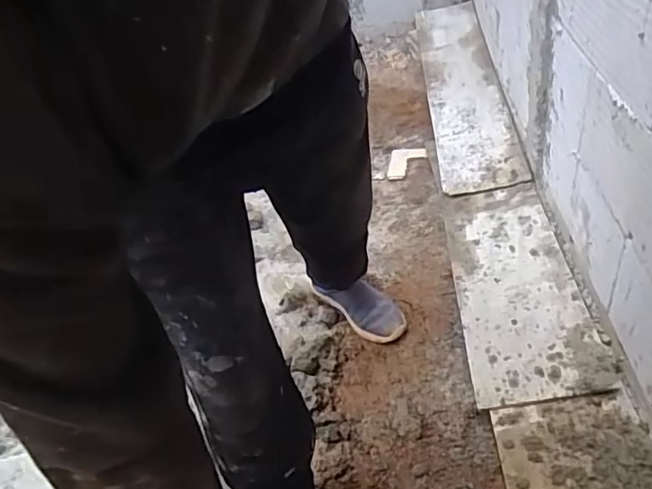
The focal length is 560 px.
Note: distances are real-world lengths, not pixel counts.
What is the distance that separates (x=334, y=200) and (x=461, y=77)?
138.2 centimetres

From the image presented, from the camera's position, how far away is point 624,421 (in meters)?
0.946

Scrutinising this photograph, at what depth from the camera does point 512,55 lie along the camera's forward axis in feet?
5.656

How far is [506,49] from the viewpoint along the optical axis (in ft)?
5.865

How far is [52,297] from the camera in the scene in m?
0.293

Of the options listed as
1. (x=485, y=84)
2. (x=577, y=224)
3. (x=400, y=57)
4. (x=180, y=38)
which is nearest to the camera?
(x=180, y=38)

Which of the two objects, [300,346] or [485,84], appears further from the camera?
[485,84]

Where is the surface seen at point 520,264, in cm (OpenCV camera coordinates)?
(45.8, 4.6, 130.7)

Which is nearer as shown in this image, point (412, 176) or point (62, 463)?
point (62, 463)

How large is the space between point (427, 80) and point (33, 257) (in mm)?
1956

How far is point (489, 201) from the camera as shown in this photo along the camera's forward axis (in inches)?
59.76

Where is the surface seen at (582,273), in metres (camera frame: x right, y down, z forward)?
(0.557, 0.063, 1.203)

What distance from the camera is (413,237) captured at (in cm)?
155.0

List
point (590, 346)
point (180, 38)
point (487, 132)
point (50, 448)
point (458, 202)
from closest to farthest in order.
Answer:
point (180, 38) < point (50, 448) < point (590, 346) < point (458, 202) < point (487, 132)

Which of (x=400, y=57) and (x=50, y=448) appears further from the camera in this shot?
(x=400, y=57)

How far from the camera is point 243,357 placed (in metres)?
0.619

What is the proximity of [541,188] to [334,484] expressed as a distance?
2.969 ft

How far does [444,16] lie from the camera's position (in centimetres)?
232.4

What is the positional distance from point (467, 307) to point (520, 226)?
28.8 centimetres

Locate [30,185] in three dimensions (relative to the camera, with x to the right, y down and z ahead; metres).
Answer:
(-0.122, -0.024, 0.239)

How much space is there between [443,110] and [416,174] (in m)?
0.304

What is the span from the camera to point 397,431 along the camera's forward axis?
1.104 metres

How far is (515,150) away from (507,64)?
13.80 inches
